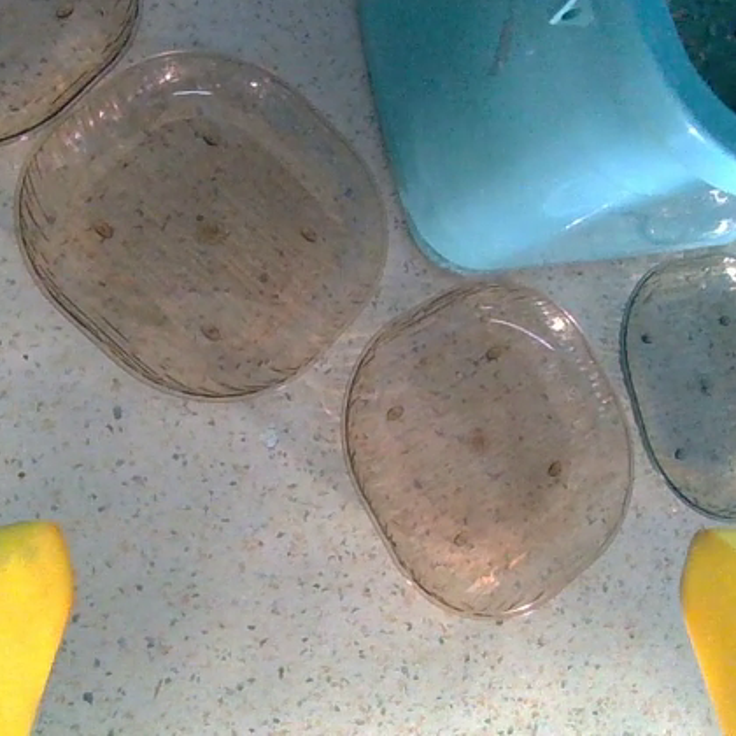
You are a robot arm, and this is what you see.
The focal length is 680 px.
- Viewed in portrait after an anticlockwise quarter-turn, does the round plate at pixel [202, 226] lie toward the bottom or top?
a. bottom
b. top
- a.
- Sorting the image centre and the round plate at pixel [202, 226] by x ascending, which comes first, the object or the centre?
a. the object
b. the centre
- a.
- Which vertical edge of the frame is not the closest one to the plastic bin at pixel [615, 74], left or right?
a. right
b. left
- b.
